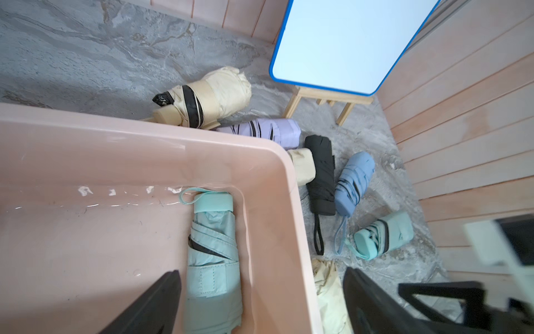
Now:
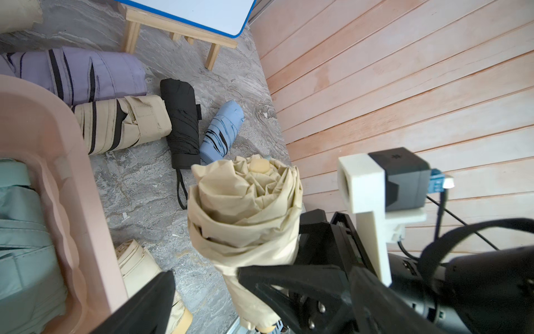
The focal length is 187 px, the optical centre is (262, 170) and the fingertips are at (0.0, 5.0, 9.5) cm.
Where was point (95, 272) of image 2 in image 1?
[295, 286]
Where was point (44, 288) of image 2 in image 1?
[234, 297]
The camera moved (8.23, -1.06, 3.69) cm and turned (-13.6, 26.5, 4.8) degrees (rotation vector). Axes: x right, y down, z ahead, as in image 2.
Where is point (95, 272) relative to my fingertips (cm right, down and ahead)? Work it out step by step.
Same point in image 1: (295, 286)
Lens distortion: small
Corrected for the turn = (295, 286) rotated by (13.6, -26.5, -4.8) degrees = (215, 233)
Disparity in x = 215 - 95 = 120 px
Pixels from centre = 215 - 262 = -47 px
Depth = (focal length · move right - pixels from centre · move ahead) / disparity = (187 · 8.23 - (-47) · 3.69) / 120 = (1539.01 - (-173.43)) / 120 = 1712.44 / 120 = 14.3 cm
Right of the camera ≈ -12.8 cm
Down from the camera ≈ 7.3 cm
Offset = (right, down, depth) - fingertips = (-12.8, 7.3, 14.3) - (0.0, 5.0, 9.5) = (-12.8, 2.3, 4.8) cm
Between the fingers? no
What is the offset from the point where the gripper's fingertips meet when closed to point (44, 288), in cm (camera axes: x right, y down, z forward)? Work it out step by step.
Same point in image 1: (234, 297)
Lens distortion: small
Corrected for the turn = (234, 297) rotated by (13.6, -26.5, -4.8) degrees = (153, 261)
Disparity in x = 153 - 44 = 109 px
Pixels from centre = 153 - 262 = -109 px
Depth = (focal length · move right - pixels from centre · move ahead) / disparity = (187 · 8.23 - (-109) · 3.69) / 109 = (1539.01 - (-402.21)) / 109 = 1941.22 / 109 = 17.8 cm
Right of the camera ≈ -20.8 cm
Down from the camera ≈ 10.5 cm
Offset = (right, down, depth) - fingertips = (-20.8, 10.5, 17.8) - (0.0, 5.0, 9.5) = (-20.8, 5.5, 8.3) cm
Between the fingers? no
